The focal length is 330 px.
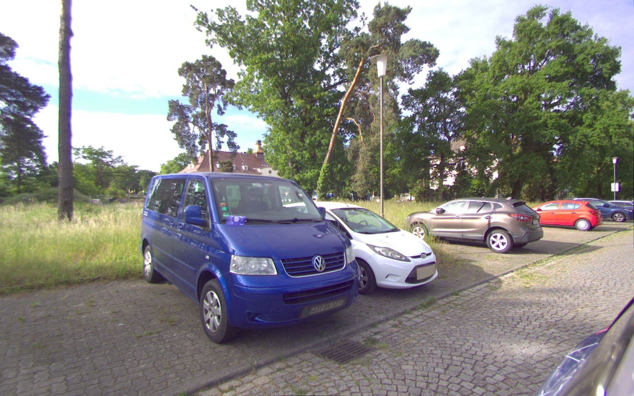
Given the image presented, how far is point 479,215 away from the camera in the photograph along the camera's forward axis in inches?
401

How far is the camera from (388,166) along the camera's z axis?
67.0 meters

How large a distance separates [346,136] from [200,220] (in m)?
35.8

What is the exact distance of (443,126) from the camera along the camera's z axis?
41304 mm

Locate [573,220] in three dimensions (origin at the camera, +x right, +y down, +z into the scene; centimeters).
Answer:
(1325, 128, 1667)

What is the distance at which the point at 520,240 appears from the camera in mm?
9343

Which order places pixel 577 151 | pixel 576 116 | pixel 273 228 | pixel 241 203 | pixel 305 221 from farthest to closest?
pixel 576 116 > pixel 577 151 > pixel 241 203 > pixel 305 221 > pixel 273 228

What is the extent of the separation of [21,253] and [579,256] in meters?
13.0

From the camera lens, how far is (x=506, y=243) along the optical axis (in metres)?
9.63

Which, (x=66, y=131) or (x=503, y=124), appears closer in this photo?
(x=66, y=131)

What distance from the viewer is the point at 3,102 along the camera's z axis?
36.6m

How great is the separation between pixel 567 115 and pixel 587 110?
17.7ft

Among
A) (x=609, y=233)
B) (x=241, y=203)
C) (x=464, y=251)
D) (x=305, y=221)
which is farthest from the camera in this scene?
(x=609, y=233)

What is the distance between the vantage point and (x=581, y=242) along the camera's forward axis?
11.6 metres

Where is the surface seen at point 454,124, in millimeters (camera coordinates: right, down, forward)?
(18548, -8711, 42824)

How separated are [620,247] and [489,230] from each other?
159 inches

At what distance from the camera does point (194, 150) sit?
48209mm

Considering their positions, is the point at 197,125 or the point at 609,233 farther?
the point at 197,125

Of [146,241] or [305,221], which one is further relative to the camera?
[146,241]

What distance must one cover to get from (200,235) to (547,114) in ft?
155

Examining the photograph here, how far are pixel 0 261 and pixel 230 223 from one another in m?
5.22

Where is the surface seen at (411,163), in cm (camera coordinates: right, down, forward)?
(1252, -375, 4133)

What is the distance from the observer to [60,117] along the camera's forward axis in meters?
13.0
